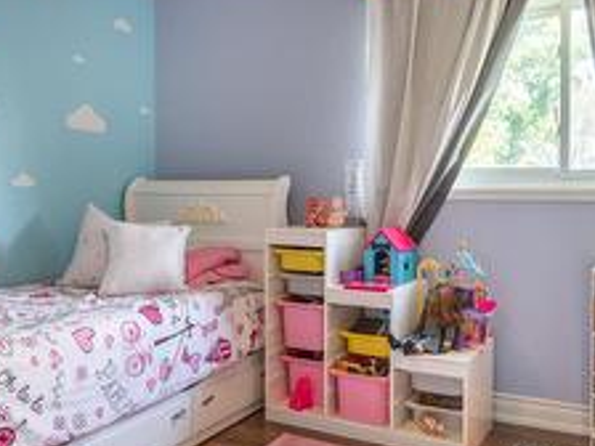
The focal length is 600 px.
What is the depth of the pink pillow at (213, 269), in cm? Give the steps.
Opposite edges: (185, 268), (247, 266)
True span: about 33.6 cm
Span in pixels = sqrt((247 - 185)^2 + (268 - 266)^2) = 62 px
Distance from the camera = focal length * true span / span in pixels = 600 * 33.6 / 62 = 325.2 cm
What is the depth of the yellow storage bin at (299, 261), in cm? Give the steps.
Opposite edges: (275, 259), (324, 262)
True span: about 24.6 cm
Span in pixels = sqrt((324 - 275)^2 + (262 - 259)^2) = 49 px
Distance from the camera = focal length * true span / span in pixels = 600 * 24.6 / 49 = 301.2 cm
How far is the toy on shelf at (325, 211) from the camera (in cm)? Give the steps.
Opposite edges: (304, 211), (346, 211)
True span: about 21.3 cm
Span in pixels = 346 - 304 = 42 px
Distance from the camera = focal length * true span / span in pixels = 600 * 21.3 / 42 = 304.3 cm
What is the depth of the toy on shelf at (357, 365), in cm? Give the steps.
Opposite edges: (334, 362), (389, 369)
True span: about 26.6 cm
Span in pixels = sqrt((389 - 334)^2 + (369 - 362)^2) = 55 px
Distance from the camera = focal length * true span / span in pixels = 600 * 26.6 / 55 = 290.2 cm
